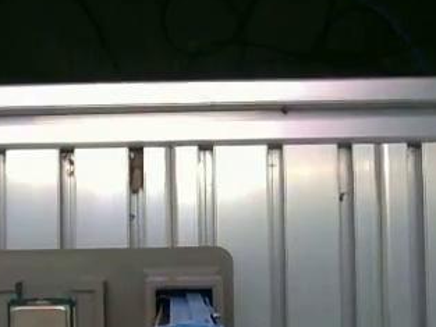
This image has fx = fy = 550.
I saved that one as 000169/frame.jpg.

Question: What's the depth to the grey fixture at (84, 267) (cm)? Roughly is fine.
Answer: 30 centimeters.

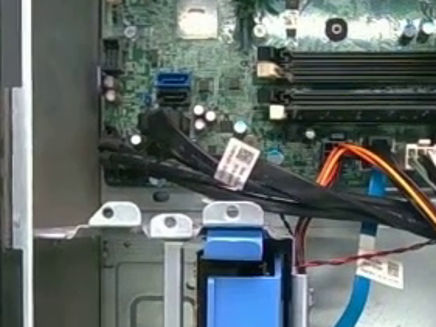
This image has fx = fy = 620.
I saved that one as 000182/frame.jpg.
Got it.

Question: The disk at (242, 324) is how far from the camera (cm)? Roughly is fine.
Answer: 17 centimeters.

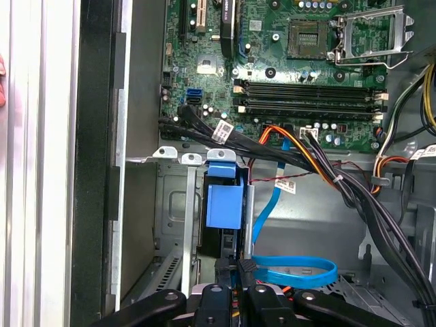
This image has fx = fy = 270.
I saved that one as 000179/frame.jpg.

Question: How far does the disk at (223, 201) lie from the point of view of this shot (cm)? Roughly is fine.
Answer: 17 centimeters.

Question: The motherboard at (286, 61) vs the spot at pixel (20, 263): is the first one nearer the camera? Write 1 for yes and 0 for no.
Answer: 1

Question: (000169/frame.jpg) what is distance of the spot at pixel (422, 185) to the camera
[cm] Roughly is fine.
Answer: 33 centimeters.

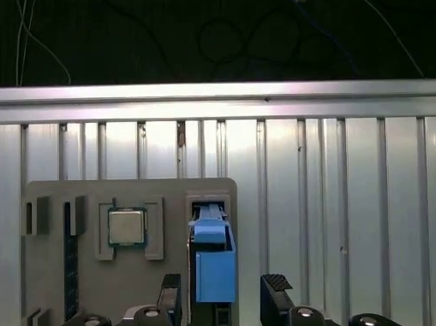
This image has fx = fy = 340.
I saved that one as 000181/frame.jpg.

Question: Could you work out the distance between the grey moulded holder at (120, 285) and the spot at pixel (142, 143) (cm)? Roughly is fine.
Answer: 14 centimeters.

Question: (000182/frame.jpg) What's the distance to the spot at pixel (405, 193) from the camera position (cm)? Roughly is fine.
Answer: 26 centimeters.

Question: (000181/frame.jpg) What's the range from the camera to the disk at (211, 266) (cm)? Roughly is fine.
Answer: 18 centimeters.

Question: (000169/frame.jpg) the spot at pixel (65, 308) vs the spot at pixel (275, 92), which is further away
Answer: The spot at pixel (275, 92).

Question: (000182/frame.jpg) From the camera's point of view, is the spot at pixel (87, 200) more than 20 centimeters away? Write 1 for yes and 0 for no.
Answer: 1

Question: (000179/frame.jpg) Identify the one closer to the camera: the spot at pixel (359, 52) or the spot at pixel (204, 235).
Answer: The spot at pixel (204, 235).

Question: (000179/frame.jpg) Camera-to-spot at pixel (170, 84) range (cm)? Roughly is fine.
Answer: 30 centimeters.

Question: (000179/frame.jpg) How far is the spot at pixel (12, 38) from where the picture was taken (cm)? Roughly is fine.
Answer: 33 centimeters.

